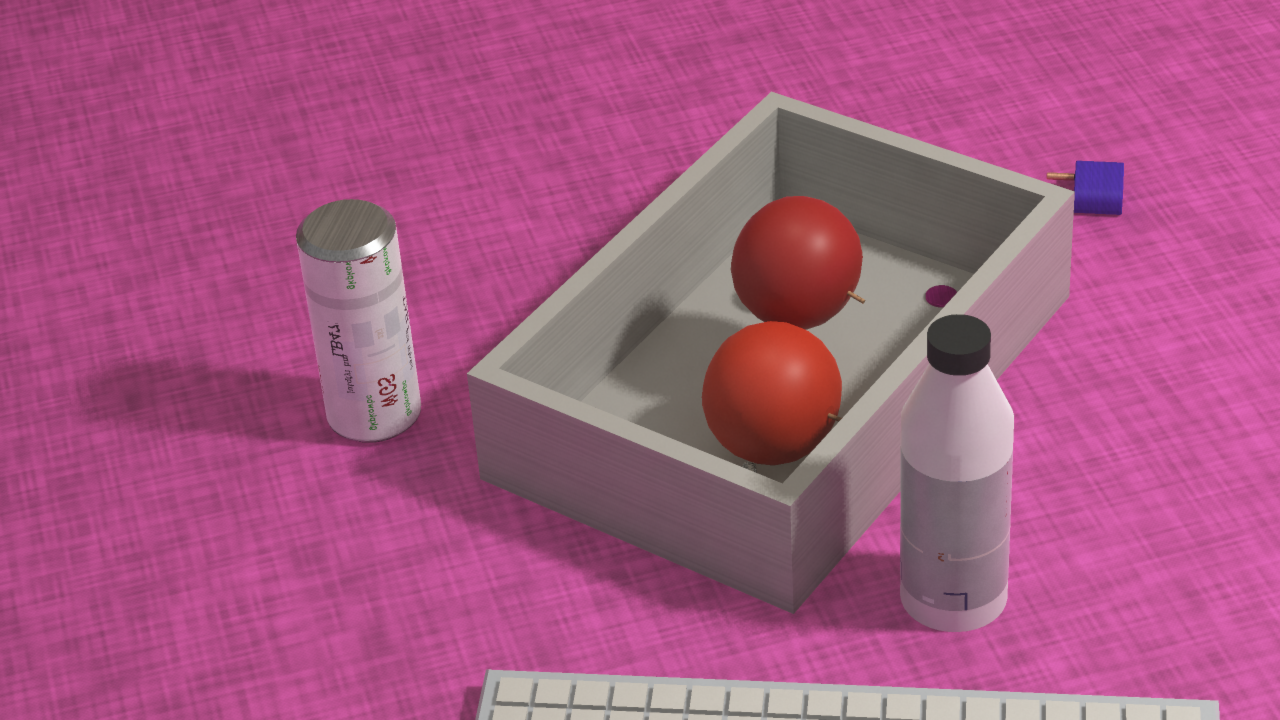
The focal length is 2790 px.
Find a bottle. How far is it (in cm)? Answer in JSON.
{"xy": [956, 483], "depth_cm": 134.3}
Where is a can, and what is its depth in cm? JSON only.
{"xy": [359, 319], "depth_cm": 148.4}
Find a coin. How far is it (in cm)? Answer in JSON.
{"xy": [939, 295], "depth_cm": 160.8}
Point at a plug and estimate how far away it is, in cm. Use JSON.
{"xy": [1096, 186], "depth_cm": 165.9}
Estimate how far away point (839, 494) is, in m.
1.422
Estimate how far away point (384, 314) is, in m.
1.489
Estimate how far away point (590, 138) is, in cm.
175.7
